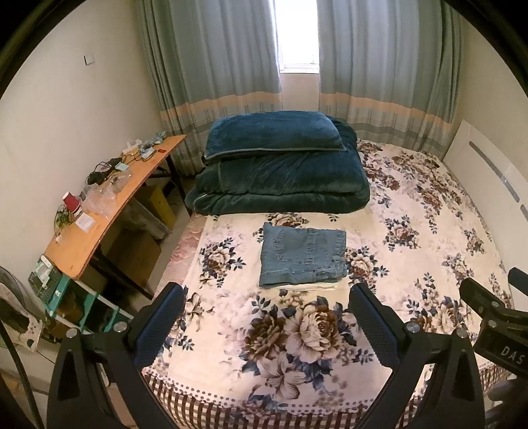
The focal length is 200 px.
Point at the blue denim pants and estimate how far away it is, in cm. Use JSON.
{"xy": [303, 256], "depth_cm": 76.5}
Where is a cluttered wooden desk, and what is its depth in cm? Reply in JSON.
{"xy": [109, 205], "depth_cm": 89.1}
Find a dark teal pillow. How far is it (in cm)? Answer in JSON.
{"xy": [274, 134], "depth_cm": 101.7}
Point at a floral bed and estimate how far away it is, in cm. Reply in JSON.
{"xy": [429, 231], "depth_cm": 80.4}
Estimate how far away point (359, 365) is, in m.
0.477
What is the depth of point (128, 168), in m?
1.164
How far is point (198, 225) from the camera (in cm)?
104.6
